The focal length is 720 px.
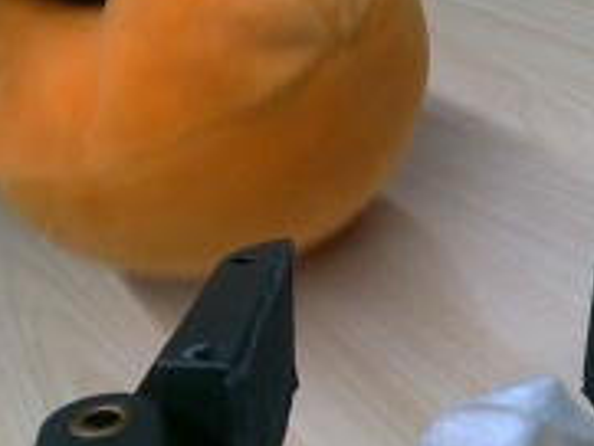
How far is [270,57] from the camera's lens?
0.506 feet

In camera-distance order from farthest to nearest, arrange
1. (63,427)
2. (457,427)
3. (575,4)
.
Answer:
(575,4)
(457,427)
(63,427)

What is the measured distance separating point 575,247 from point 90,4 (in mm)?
146

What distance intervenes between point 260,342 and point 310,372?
5.09 inches

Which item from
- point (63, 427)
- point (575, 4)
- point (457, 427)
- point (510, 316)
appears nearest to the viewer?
point (63, 427)

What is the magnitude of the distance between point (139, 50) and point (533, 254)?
125mm

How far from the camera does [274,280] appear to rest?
91 mm

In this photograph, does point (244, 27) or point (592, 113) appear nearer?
point (244, 27)

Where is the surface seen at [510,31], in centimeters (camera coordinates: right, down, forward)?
(9.0, -8.1, 29.5)

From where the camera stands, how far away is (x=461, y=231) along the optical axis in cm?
22.4

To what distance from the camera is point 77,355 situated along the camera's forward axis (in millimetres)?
240

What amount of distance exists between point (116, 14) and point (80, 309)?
127mm

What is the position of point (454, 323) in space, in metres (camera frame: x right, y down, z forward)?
(0.045, 0.029, 0.200)

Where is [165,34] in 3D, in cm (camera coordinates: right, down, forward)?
(-2.7, -4.0, 15.5)

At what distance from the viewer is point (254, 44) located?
6.04 inches

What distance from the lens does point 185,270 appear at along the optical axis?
19.2 centimetres

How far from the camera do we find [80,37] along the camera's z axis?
170 mm

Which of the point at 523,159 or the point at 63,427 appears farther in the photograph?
the point at 523,159

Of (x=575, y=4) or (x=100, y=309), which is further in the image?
(x=575, y=4)

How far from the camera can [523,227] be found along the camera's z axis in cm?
21.7

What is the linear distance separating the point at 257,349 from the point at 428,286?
0.143m

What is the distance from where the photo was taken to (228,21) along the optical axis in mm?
153

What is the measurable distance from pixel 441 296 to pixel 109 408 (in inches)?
6.00
